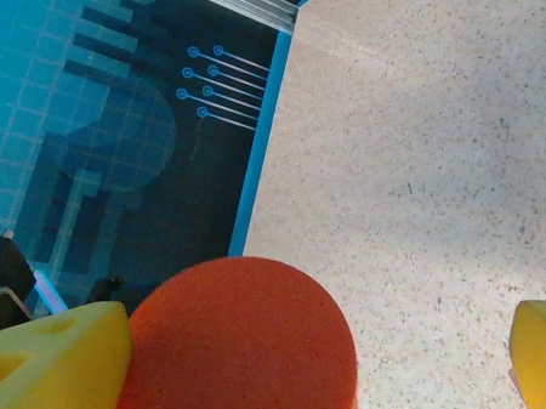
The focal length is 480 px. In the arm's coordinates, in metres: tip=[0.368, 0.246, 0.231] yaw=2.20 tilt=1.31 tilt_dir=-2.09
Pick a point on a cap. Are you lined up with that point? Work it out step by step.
Cap: pixel (238, 346)
Where the gripper would land if lowered vertically: (339, 330)
Error right in the picture ≈ -0.011 m
Error up in the picture ≈ -0.003 m
Picture right, in the arm's axes = (cos(yaw), sin(yaw)) = (cos(2.20), sin(2.20)) = (-0.589, 0.808)
Picture up, in the arm's axes = (-sin(yaw), cos(yaw)) = (-0.808, -0.589)
Move = error right × picture right + error up × picture up = -0.011 × (-0.589, 0.808) + (-0.003) × (-0.808, -0.589) = (0.009, -0.007) m
Target = tip + move = (0.368, 0.246) + (0.009, -0.007) = (0.377, 0.239) m
Length of the move = √(0.009² + (-0.007)²) = 0.011 m
Lined up (within 0.02 m)? 0.011 < 0.02, so yes
